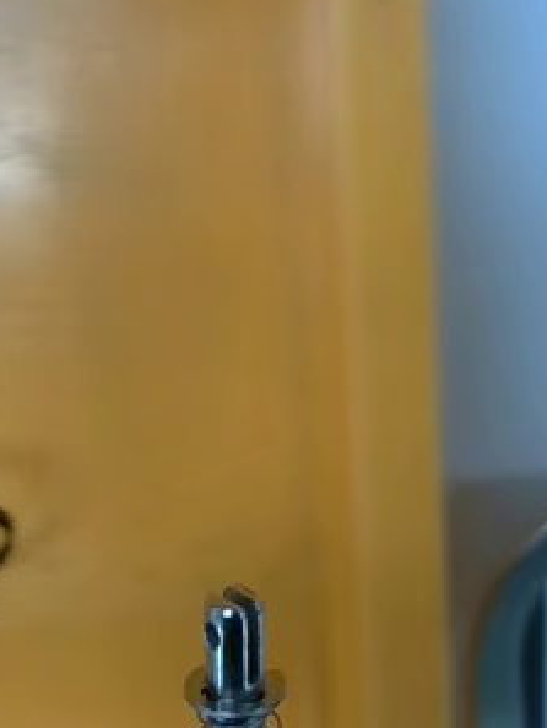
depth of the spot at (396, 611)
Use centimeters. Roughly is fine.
18cm
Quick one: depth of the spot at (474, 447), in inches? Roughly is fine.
10in
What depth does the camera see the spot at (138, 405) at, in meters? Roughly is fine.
0.24m
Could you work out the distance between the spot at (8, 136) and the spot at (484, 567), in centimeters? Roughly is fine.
16cm
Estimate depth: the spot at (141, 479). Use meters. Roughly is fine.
0.24m
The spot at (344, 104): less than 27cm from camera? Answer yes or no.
yes
